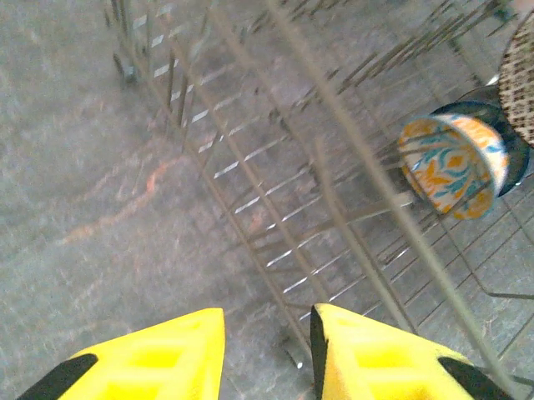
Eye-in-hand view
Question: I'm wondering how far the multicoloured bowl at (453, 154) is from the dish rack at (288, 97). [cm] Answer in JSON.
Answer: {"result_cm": 19.7}

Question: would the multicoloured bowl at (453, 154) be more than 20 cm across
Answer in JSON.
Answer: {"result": false}

